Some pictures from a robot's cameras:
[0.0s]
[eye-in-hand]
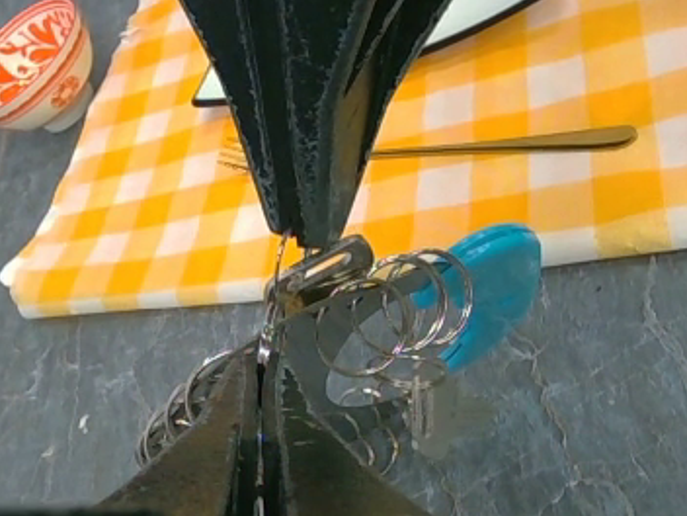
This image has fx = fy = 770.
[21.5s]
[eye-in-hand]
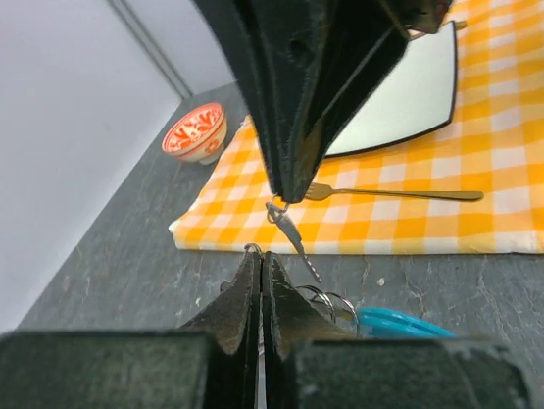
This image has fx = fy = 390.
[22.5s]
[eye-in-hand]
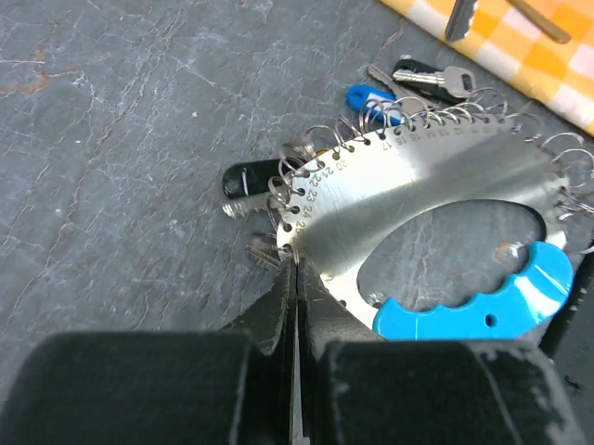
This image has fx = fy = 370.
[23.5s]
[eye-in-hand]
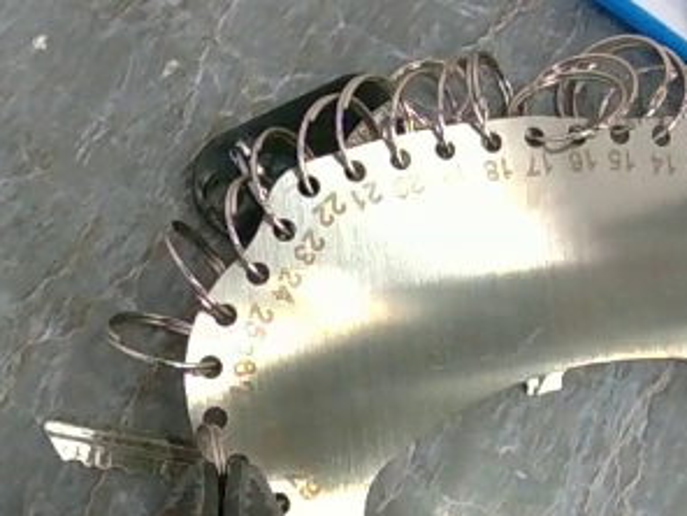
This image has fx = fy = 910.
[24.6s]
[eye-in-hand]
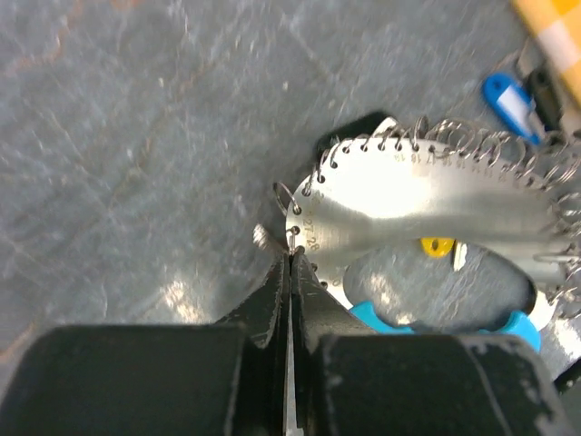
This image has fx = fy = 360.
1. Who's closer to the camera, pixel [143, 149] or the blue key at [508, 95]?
pixel [143, 149]
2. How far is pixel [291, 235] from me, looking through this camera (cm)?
about 17.5 cm
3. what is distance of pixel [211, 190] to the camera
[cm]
about 17.8 cm
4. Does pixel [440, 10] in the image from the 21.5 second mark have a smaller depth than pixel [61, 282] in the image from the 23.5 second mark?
yes
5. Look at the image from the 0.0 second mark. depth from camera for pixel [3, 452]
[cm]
about 40.8 cm
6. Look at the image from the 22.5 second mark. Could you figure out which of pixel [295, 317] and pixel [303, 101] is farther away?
pixel [303, 101]
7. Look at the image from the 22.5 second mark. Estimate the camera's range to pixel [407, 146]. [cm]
about 19.5 cm
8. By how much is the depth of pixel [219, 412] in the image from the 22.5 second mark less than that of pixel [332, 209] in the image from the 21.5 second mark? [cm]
37.7 cm
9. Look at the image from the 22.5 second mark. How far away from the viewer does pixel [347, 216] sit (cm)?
about 18.4 cm
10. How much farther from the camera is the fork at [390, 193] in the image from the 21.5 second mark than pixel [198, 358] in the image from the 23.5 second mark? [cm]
21.7 cm
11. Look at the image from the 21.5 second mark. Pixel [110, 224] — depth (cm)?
about 65.2 cm
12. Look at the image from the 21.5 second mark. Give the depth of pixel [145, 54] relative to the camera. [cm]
about 85.6 cm
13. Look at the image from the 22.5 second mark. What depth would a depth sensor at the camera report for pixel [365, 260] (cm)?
about 18.6 cm
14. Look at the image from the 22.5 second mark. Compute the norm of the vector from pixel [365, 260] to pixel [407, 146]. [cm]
about 6.6 cm
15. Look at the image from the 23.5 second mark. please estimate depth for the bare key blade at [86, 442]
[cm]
about 16.0 cm
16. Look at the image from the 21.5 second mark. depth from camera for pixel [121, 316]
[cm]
about 46.8 cm
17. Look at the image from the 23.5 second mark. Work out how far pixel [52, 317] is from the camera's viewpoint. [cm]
about 16.6 cm
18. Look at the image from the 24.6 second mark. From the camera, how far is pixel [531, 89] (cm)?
about 20.3 cm
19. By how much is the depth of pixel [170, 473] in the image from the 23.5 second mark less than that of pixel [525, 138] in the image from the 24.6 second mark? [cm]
4.2 cm
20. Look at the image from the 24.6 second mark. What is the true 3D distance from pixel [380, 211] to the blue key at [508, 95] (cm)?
about 10.6 cm
